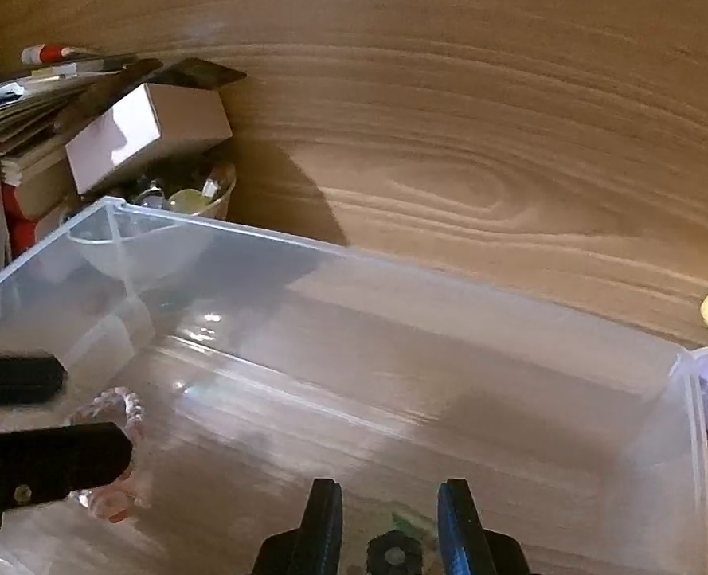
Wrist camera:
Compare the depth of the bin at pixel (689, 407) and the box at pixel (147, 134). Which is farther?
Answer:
The box
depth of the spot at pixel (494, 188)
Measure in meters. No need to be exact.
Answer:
0.26 meters
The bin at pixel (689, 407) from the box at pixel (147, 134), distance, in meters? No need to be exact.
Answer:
0.26 meters
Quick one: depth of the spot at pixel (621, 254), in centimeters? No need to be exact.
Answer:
24 centimeters
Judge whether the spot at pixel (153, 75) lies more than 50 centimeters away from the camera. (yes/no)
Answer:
No
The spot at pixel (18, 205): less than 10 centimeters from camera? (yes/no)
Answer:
No
